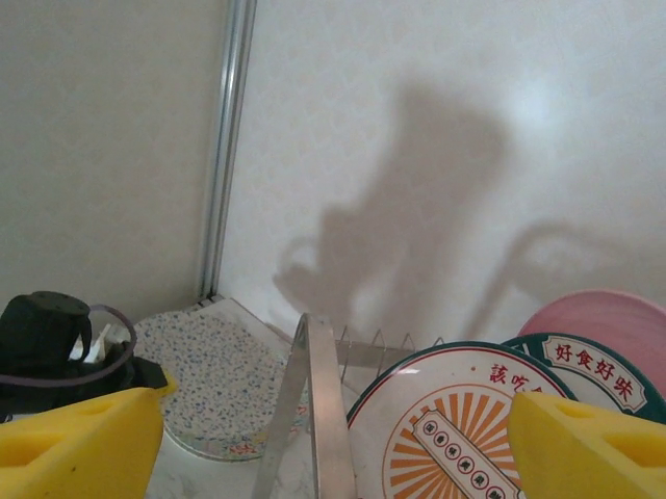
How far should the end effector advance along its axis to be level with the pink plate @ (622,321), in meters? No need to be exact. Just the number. 0.17
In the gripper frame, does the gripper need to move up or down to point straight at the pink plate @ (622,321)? down
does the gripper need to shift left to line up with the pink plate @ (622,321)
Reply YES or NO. NO
